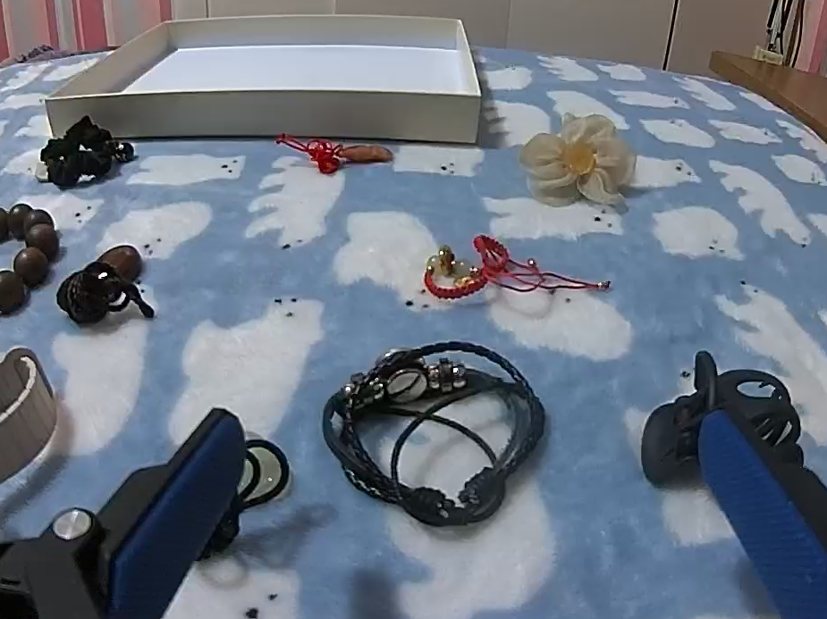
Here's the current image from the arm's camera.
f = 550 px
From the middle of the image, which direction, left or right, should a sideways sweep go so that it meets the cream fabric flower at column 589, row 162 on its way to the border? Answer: right
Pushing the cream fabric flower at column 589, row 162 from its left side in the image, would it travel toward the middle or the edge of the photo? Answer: the edge
